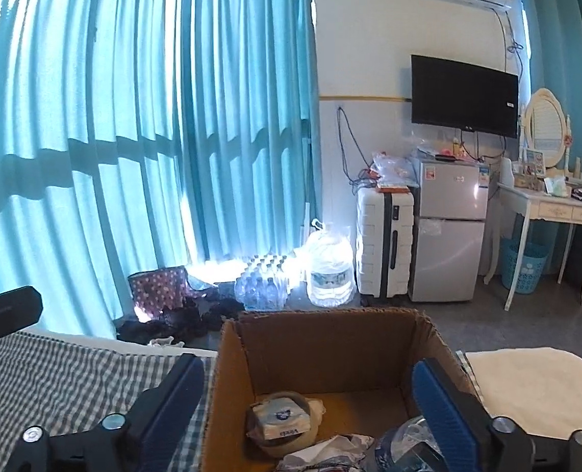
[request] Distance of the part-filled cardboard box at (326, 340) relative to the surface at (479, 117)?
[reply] Looks like 1.85 m.
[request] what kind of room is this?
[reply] It looks like a bedroom.
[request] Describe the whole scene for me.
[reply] An open cardboard box holding a few items, including a roll of tape, sits in front of the camera on a checked bed, with dark gripper parts at the edges. Behind it are long teal curtains, packs of bottled water, a white suitcase and a small silver fridge. A TV hangs on the wall, and a white dressing table with an oval mirror is on the right.
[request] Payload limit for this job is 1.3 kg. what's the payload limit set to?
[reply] 1.3 kg
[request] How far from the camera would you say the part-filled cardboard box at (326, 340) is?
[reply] 0.35 m or so.
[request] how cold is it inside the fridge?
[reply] I can't tell the fridge's inside temperature from a photo.
